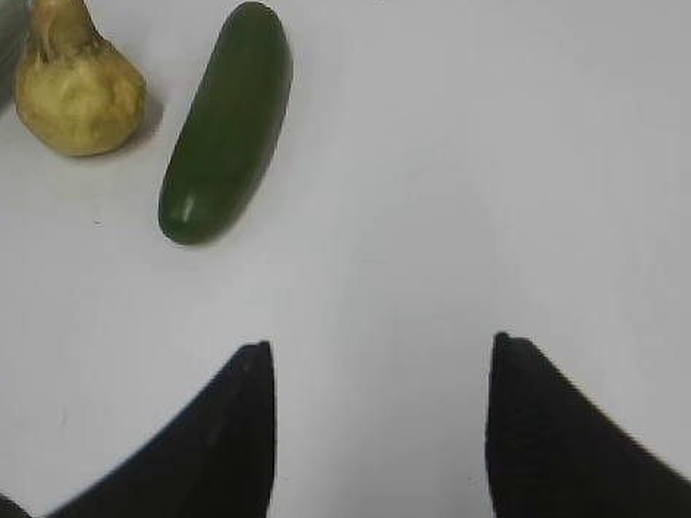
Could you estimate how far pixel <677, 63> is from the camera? 47.8cm.
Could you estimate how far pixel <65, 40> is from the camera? 38.2cm.
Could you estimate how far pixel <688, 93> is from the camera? 46.3cm.
